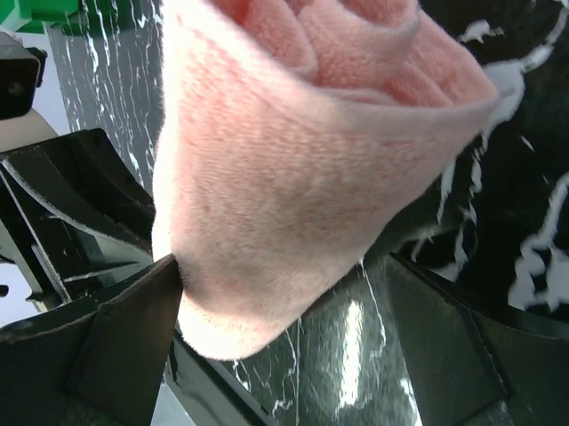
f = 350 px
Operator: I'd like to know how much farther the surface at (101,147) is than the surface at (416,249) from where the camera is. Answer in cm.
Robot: Around 8.1 centimetres
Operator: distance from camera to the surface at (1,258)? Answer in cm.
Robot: Around 22.0 centimetres
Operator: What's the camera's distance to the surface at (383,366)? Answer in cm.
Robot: Around 17.4 centimetres
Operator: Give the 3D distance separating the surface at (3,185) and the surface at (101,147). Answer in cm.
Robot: Around 5.7 centimetres
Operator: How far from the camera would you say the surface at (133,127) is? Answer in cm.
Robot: Around 36.2 centimetres
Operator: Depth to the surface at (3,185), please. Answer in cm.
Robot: Around 19.0 centimetres
